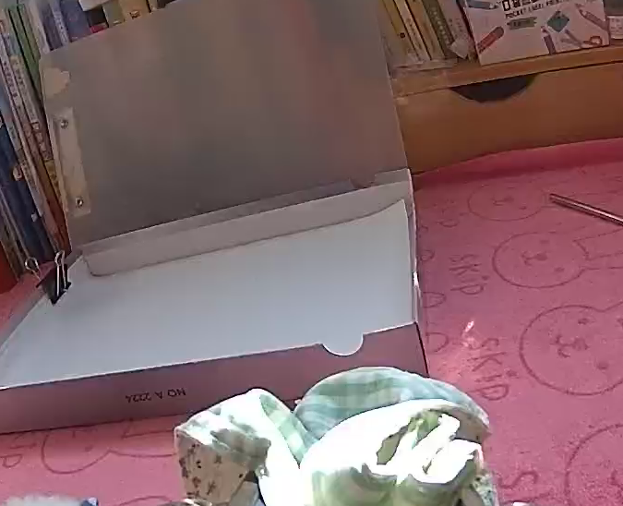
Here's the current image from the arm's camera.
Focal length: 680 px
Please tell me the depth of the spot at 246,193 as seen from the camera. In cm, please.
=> 58.0 cm.
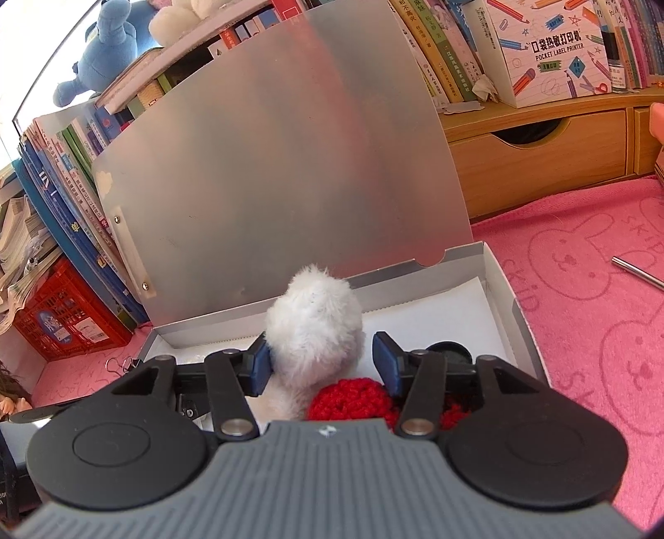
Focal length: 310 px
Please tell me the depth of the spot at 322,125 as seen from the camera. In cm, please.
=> 19.4 cm.
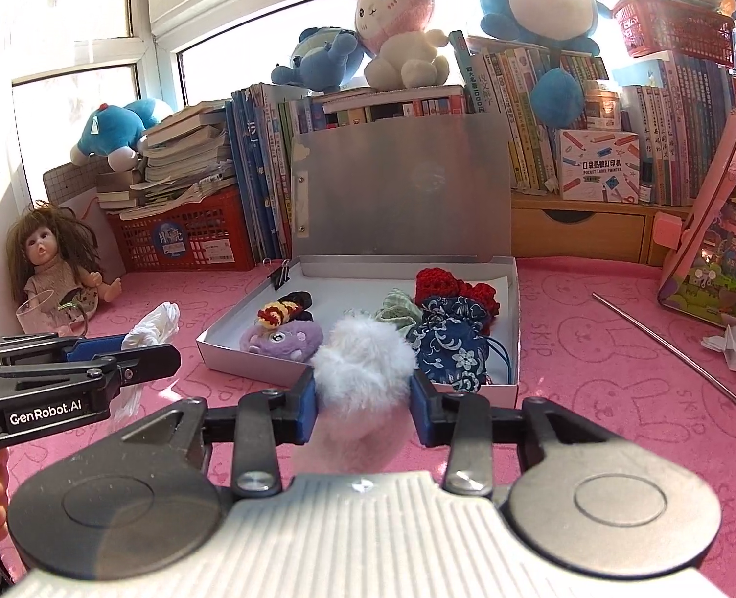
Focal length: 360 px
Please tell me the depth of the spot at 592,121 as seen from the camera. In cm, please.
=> 37.9 cm.
